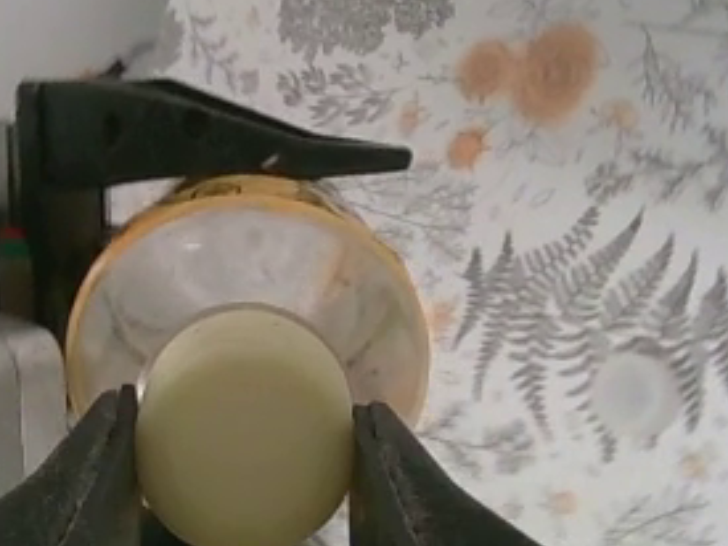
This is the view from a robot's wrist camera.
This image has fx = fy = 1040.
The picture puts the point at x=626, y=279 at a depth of 17.0 inches.
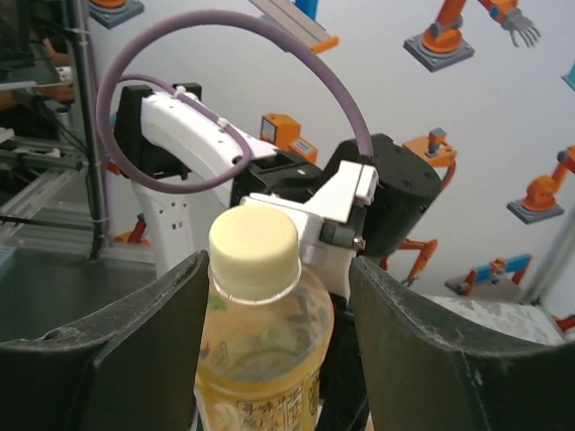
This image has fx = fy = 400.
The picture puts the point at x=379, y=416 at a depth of 4.1 inches.
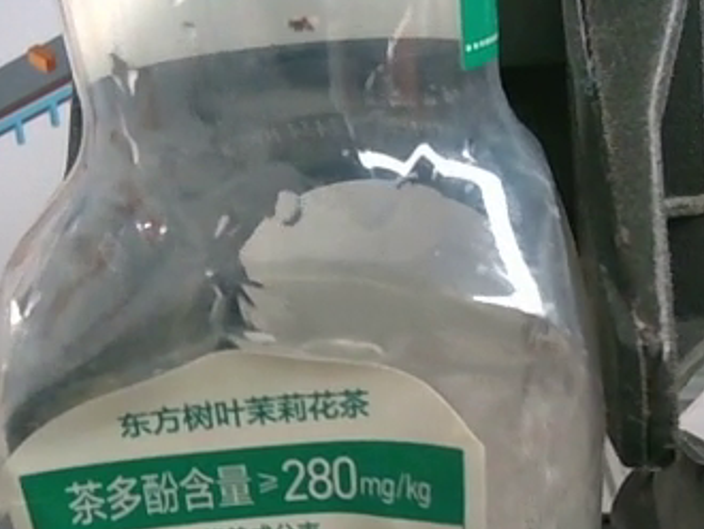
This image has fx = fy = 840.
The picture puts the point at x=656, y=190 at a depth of 3.5 inches.
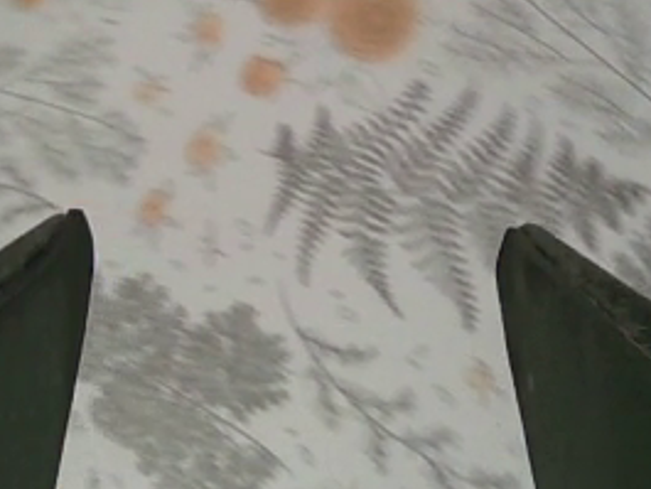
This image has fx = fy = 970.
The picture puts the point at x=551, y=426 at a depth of 4.9 inches.
